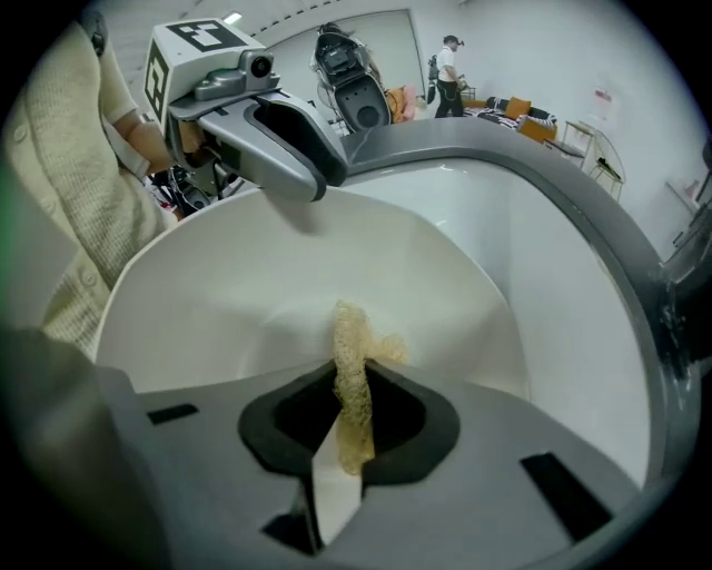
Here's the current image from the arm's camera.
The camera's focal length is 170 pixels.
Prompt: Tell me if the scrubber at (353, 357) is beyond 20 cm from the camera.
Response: No

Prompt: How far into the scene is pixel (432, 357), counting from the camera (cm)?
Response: That's 15.7 cm.

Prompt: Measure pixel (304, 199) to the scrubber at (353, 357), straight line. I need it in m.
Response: The distance is about 0.110 m.

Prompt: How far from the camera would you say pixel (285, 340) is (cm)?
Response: It's about 15.6 cm away.

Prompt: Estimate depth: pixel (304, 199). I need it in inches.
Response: Around 4.1 in.

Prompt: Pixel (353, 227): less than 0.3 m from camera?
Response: Yes

